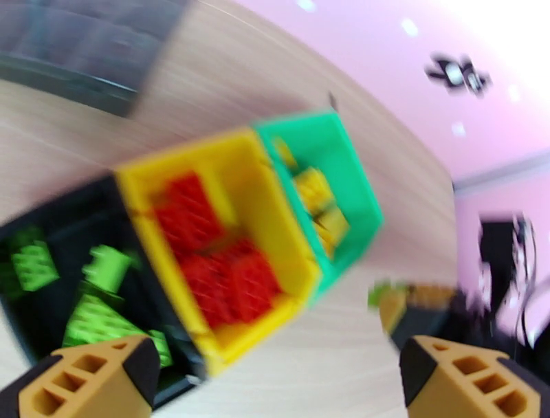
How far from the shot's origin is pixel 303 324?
0.32 metres

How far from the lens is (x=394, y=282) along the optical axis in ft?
1.47

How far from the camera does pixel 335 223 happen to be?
13.22 inches

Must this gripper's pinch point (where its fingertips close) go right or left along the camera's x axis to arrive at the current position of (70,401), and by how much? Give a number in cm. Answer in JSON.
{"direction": "left", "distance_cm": 4.9}

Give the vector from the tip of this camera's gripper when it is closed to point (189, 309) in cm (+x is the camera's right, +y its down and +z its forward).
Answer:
(-6.1, 1.4, 8.7)

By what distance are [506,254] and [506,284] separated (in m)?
0.03

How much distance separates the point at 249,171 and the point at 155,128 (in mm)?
112

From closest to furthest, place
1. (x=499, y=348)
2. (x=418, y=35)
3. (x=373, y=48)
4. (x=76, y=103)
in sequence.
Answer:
(x=499, y=348) → (x=76, y=103) → (x=418, y=35) → (x=373, y=48)

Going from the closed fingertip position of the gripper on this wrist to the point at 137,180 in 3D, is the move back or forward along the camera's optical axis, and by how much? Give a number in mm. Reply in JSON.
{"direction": "forward", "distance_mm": 87}

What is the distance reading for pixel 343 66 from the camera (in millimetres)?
476

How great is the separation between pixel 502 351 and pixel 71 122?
0.43 meters

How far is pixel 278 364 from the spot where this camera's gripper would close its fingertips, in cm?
23.4

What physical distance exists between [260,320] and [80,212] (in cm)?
17.7

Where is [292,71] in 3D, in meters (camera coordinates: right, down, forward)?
(0.023, -0.218, 0.403)

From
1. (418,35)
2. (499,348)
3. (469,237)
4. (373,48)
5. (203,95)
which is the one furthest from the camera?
(469,237)

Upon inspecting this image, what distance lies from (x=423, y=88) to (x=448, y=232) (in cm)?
36.0

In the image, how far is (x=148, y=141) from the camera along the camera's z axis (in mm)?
260

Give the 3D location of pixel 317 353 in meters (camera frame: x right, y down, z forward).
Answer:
(0.050, 0.172, 0.326)

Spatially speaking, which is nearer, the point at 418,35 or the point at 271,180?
the point at 271,180

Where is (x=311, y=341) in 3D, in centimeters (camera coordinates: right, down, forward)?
(4.0, 15.3, 32.5)

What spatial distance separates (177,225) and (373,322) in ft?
1.05

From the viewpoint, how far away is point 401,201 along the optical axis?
50.5 cm

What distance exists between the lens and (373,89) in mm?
518

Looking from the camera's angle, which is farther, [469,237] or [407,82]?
[469,237]

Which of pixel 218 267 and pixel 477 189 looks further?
pixel 477 189

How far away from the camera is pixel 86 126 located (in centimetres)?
22.2

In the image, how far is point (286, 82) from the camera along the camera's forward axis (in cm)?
38.9
